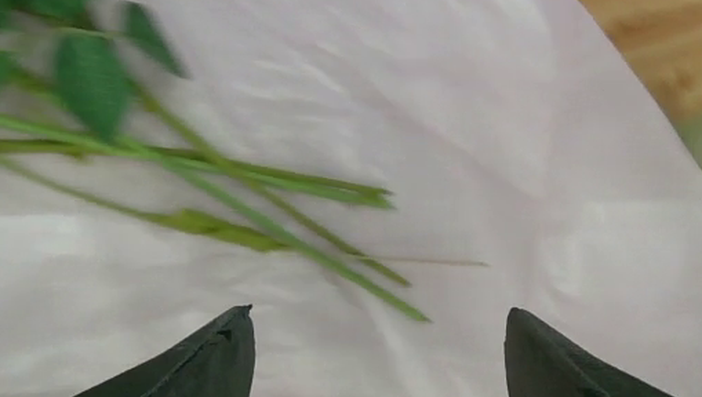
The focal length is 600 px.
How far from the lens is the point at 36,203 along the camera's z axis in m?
0.272

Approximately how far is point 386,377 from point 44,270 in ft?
0.583

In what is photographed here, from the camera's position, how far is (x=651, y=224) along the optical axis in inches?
16.17

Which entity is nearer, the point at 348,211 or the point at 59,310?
the point at 59,310

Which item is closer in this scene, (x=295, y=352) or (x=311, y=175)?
(x=295, y=352)

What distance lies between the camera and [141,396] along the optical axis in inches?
3.44

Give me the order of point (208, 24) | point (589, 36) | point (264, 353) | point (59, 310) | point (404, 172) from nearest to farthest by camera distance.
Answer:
point (59, 310) < point (264, 353) < point (208, 24) < point (404, 172) < point (589, 36)

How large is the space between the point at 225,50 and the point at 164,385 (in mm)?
260

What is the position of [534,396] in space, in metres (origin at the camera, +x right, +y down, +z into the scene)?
(0.037, 0.039, 0.114)

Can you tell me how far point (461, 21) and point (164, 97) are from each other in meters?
0.198

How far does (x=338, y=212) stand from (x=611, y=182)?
20.9cm

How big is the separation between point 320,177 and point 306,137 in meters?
0.024

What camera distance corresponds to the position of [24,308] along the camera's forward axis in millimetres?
263

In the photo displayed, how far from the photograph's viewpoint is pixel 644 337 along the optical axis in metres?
0.391

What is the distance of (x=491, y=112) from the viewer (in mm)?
392

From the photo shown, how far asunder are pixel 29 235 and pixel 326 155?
15.1 centimetres

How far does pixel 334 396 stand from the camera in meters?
0.308

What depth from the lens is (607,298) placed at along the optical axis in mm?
393

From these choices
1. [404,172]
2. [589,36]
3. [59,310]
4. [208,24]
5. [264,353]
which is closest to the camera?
[59,310]

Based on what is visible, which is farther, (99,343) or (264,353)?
(264,353)

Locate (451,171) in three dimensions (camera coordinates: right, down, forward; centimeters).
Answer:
(6.3, -1.6, 37.0)

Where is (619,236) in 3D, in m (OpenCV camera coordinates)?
(0.190, 0.027, 0.409)

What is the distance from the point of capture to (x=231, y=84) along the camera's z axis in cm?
32.3
